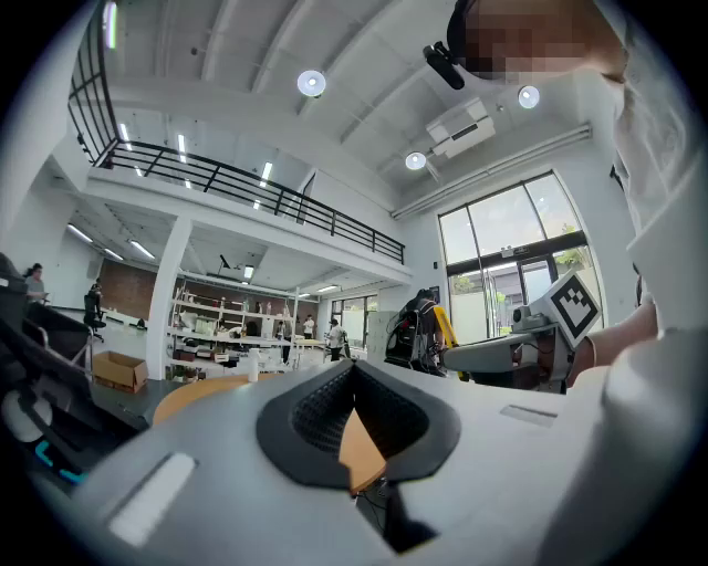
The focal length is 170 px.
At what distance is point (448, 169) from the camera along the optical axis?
394.1 centimetres

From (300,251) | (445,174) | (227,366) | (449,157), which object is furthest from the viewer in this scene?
(445,174)

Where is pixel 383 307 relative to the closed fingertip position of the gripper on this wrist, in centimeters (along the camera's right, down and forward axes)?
(95.3, 85.4, 528.0)

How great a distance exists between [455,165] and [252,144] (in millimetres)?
5719

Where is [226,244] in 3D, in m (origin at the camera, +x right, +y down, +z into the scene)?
(-2.724, -0.759, 3.022)

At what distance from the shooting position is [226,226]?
6.821 feet

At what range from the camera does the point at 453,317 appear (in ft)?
12.535

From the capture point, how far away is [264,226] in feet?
8.105

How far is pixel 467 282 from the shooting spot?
372.7 centimetres

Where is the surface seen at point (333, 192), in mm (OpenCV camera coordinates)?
(-512, -2195, 3889)

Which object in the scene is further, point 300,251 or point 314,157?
point 314,157

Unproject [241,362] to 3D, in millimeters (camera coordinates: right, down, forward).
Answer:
(-1860, 1359, 2304)

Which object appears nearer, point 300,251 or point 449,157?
point 300,251

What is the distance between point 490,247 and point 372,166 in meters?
3.987

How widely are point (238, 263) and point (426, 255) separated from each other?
17.148 ft

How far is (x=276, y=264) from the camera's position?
3915 mm

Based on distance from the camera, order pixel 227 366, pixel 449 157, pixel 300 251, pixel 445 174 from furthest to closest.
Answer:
pixel 445 174 → pixel 449 157 → pixel 300 251 → pixel 227 366

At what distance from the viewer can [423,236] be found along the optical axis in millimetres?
4735

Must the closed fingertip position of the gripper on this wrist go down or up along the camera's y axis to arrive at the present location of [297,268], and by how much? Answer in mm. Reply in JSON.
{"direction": "up", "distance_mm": 373}

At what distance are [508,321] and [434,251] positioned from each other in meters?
2.570

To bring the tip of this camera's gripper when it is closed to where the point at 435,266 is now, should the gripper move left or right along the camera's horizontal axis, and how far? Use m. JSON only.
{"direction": "right", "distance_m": 2.193}

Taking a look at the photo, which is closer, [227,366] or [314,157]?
[227,366]

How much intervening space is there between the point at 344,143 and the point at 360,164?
79.5 centimetres

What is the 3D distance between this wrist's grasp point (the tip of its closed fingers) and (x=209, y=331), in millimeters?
2804

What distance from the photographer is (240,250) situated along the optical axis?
10.784ft

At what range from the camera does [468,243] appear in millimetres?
3850

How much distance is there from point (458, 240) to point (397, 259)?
1.831 m
